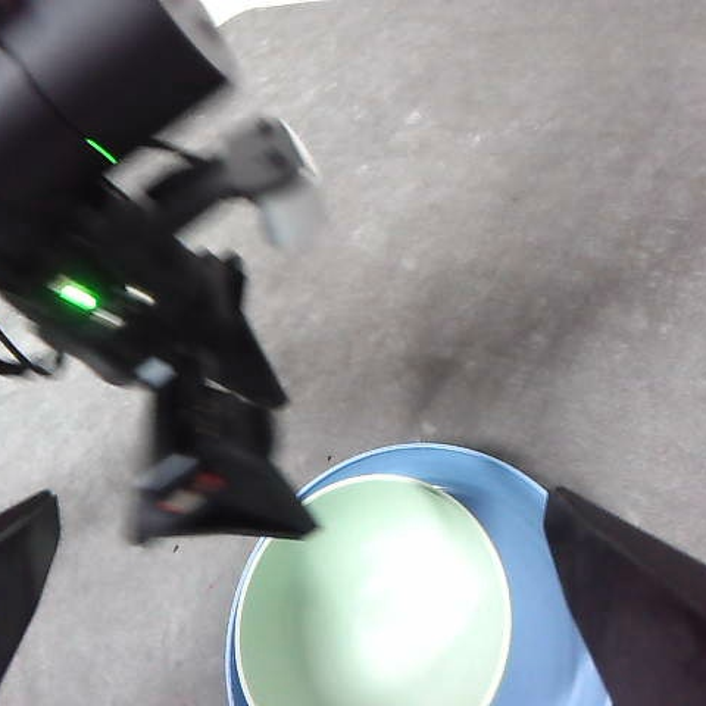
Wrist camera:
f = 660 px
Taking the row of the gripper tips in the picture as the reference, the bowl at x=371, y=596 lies below it.
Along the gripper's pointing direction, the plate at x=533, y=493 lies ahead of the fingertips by 7.4 inches.
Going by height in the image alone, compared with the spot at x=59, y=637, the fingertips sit higher.
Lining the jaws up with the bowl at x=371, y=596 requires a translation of 1.5 inches right and 7.3 inches down.
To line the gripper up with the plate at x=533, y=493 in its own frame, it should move 4.7 inches right and 4.7 inches down.
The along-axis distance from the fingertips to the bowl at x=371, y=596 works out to 7.4 inches.
